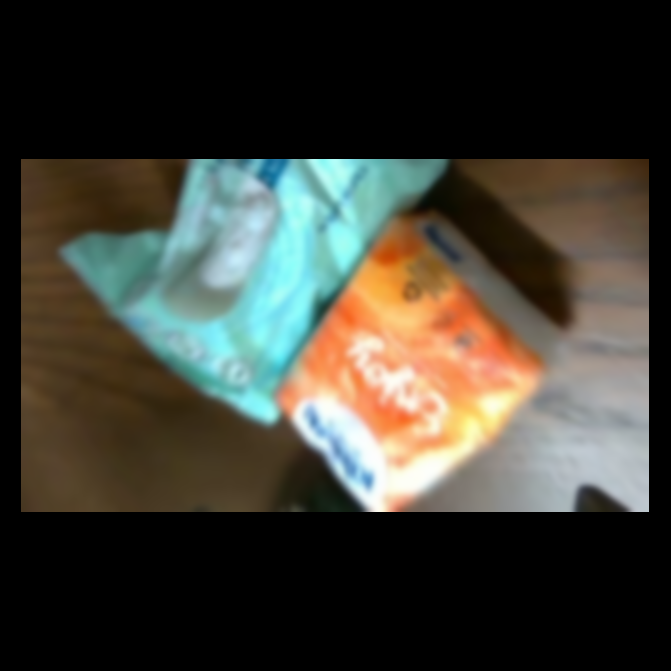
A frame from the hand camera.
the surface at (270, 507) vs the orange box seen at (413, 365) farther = surface at (270, 507)
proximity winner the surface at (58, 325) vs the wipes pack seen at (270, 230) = wipes pack seen at (270, 230)
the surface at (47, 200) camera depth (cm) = 24.5
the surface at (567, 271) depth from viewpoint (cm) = 13.7
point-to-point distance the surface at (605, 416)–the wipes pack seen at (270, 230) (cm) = 10.2
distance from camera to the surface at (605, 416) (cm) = 14.2
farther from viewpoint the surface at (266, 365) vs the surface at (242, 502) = surface at (242, 502)
